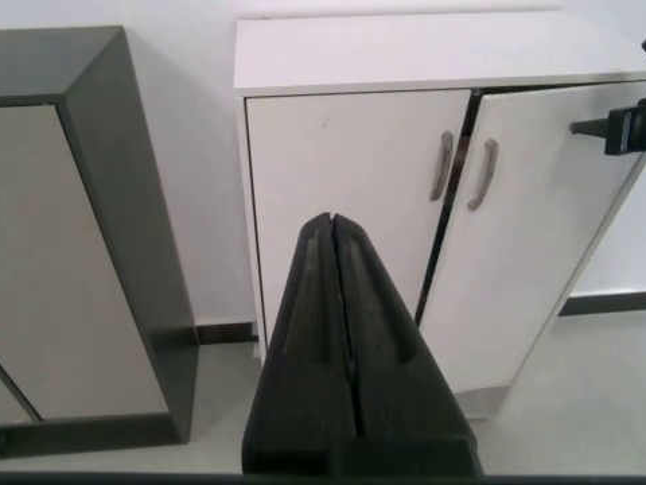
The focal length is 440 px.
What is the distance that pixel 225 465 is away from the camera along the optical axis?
95.2 cm

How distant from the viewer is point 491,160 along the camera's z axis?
0.62m

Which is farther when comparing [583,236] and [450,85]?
[583,236]

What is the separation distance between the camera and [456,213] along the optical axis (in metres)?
0.68

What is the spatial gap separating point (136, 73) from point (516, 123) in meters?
0.61

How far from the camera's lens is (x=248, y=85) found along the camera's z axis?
506 millimetres

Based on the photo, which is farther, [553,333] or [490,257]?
[553,333]

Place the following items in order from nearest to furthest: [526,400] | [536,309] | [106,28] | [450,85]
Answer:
[450,85], [106,28], [536,309], [526,400]

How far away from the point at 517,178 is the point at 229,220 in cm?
57.5

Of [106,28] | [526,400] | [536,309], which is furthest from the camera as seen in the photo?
[526,400]

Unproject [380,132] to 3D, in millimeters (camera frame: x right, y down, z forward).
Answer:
(73, -140, 567)

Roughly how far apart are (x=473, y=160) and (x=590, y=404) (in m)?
0.87

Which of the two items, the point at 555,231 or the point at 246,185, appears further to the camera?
the point at 555,231

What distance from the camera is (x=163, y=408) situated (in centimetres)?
88.1

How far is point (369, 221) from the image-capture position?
0.66 metres

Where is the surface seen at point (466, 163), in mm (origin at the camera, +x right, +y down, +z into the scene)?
(197, -108, 618)

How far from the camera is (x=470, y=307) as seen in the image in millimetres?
827

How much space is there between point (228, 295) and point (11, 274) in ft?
1.79

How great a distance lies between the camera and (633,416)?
1.12 meters

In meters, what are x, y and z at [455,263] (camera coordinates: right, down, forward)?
(0.221, 0.035, 0.746)

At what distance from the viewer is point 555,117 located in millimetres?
592

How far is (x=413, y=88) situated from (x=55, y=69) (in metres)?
0.45

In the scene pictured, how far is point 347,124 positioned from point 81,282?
1.481ft
